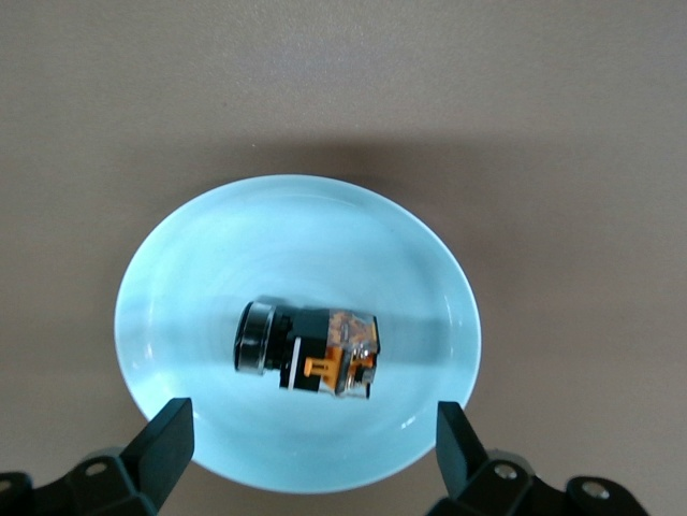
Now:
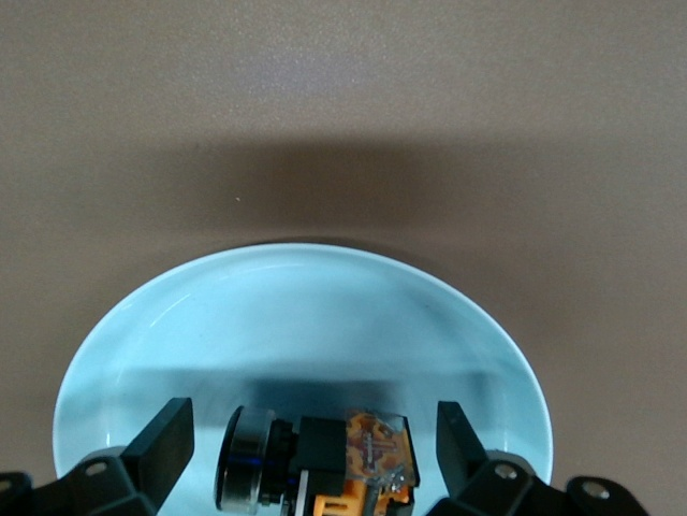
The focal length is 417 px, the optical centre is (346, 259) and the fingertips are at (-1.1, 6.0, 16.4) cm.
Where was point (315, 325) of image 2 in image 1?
[310, 242]
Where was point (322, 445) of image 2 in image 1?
[311, 325]
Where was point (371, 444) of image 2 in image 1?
[348, 330]
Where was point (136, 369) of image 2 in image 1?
[173, 276]
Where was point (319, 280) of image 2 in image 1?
[315, 207]
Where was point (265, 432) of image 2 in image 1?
[270, 317]
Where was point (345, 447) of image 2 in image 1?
[327, 328]
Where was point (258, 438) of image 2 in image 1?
[264, 321]
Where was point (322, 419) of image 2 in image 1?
[312, 311]
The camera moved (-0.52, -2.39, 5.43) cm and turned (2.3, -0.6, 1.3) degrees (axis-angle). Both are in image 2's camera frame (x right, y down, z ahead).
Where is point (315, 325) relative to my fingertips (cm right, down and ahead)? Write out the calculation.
In image 1: (310, 242)
Lens distortion: small
Without the rotation = (310, 242) rotated by (-2.3, 0.6, -1.3) degrees = (314, 260)
Shift in y = 260 - 325 = -65 px
Pixels from centre = 260 - 259 = 1 px
Depth = (focal length * move down - pixels from centre * move ahead) / shift = (417 * (-2.39) - 1 * 5.43) / (-65) = (-996.63 - 5.43) / (-65) = -1002.06 / (-65) = 15.4 cm
Right of the camera = (x - centre x) * depth / focal length = (315 - 346) * 15.4 / 417 = -1.1 cm
Down from the camera = (y - centre y) * depth / focal length = (325 - 259) * 15.4 / 417 = 2.4 cm
Offset = (right, down, depth) - fingertips = (-1.1, 2.4, 15.4) - (-1.1, 6.0, 16.4) = (0.0, -3.6, -1.0) cm
Between the fingers? no
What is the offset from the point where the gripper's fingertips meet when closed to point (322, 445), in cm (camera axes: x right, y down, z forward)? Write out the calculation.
In image 1: (311, 325)
Lens distortion: small
Without the rotation = (311, 325) rotated by (-2.3, 0.6, -1.3) degrees = (317, 343)
Shift in y = 343 - 445 = -102 px
Pixels from centre = 343 - 259 = 84 px
Depth = (focal length * move down - pixels from centre * move ahead) / shift = (417 * (-2.39) - 84 * 5.43) / (-102) = (-996.63 - 456.12) / (-102) = -1452.75 / (-102) = 14.2 cm
Right of the camera = (x - centre x) * depth / focal length = (322 - 346) * 14.2 / 417 = -0.8 cm
Down from the camera = (y - centre y) * depth / focal length = (445 - 259) * 14.2 / 417 = 6.3 cm
Offset = (right, down, depth) - fingertips = (-0.8, 6.3, 14.2) - (-1.1, 6.0, 16.4) = (0.3, 0.3, -2.2) cm
Between the fingers? yes
